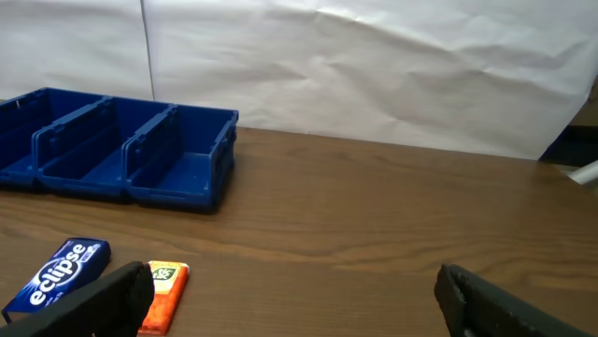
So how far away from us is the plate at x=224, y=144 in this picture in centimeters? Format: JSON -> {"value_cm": null}
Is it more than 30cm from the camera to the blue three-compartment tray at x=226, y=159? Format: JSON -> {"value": true}
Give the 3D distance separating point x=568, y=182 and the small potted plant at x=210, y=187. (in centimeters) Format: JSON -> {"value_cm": null}
